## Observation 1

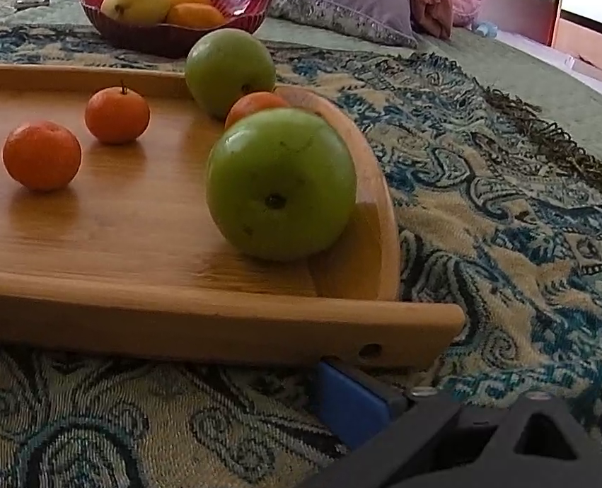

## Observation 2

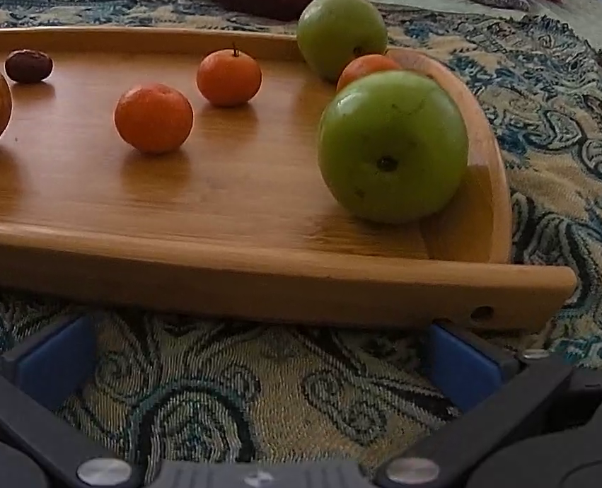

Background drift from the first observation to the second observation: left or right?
right
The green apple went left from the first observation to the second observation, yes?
no
